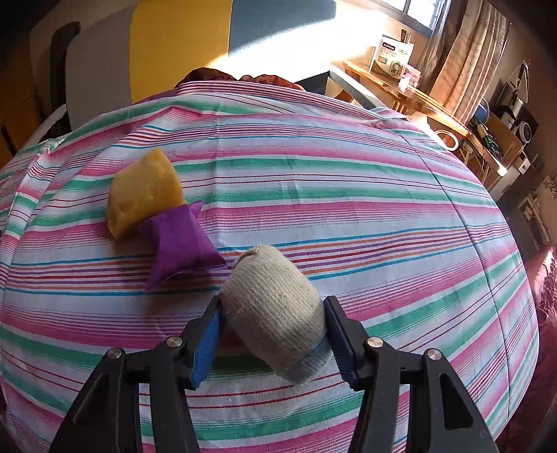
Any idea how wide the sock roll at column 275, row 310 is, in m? approximately 0.049 m
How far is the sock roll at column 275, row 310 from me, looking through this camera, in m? approximately 0.101 m
